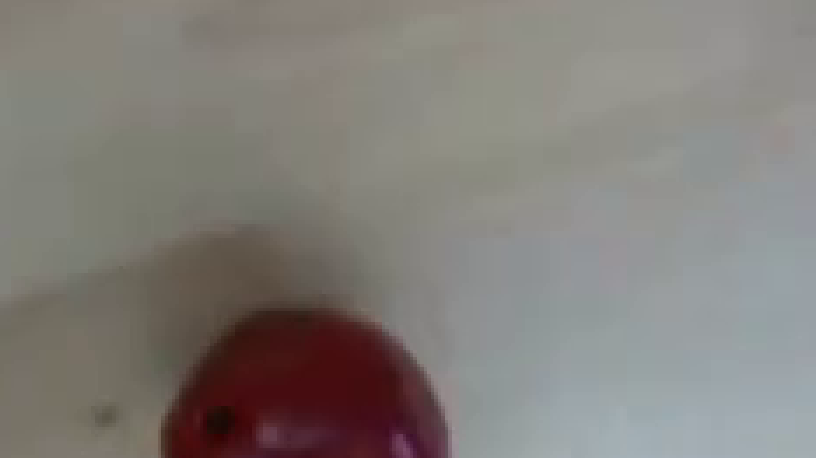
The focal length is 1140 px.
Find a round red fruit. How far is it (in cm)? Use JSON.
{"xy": [306, 449], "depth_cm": 17.5}
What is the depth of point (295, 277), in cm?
20.3
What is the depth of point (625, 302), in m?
0.213
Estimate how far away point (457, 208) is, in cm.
19.9
